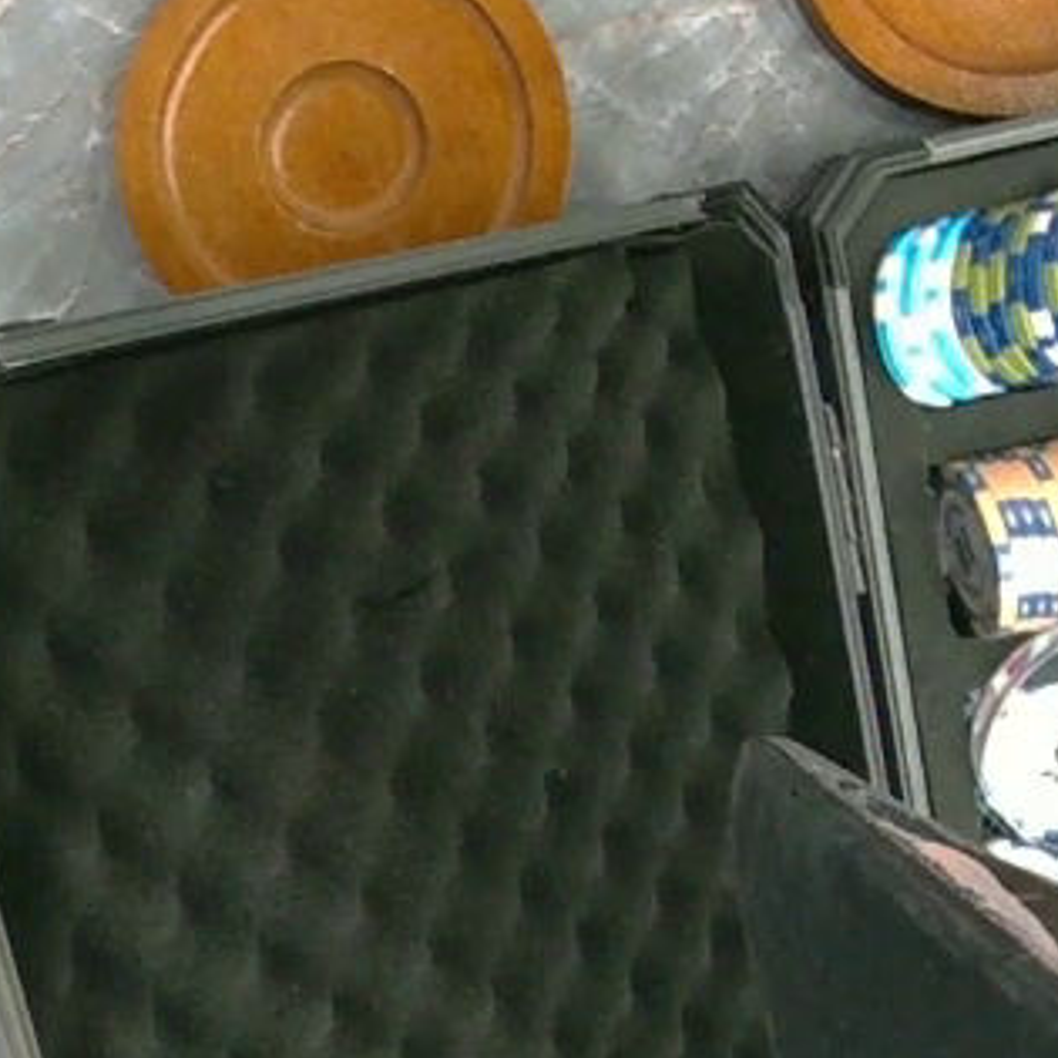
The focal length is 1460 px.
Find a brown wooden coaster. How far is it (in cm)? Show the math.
Pixel: (347, 95)
Edge pixels: (120, 128), (548, 41)
Apparent size = sqrt((548 - 120)**2 + (128 - 41)**2) = 437 px
Physical size ~ 10.4 cm
Depth = focal length * physical size / apparent size = 1460 * 10.4 / 437 = 34.7 cm
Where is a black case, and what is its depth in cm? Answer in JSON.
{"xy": [216, 1032], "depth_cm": 24.7}
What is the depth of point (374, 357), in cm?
27.1
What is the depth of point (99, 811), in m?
0.23
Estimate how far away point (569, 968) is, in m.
0.30
